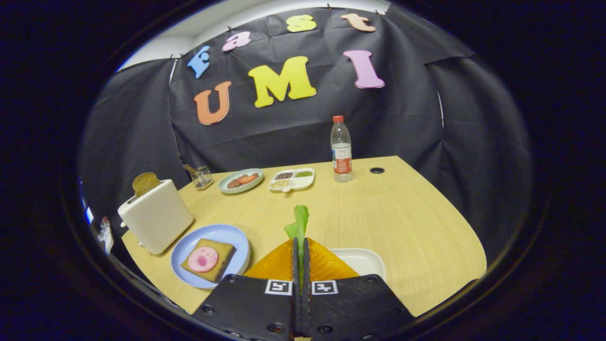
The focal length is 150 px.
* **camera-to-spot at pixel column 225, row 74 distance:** 68.7 cm
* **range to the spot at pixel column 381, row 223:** 28.5 cm
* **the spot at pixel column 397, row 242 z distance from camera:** 22.2 cm
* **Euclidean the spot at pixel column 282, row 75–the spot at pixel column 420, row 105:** 81.2 cm
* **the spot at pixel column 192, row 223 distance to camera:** 36.6 cm
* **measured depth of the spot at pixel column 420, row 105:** 59.8 cm
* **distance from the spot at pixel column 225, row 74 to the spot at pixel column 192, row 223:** 101.7 cm
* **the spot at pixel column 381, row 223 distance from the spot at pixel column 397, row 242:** 6.8 cm
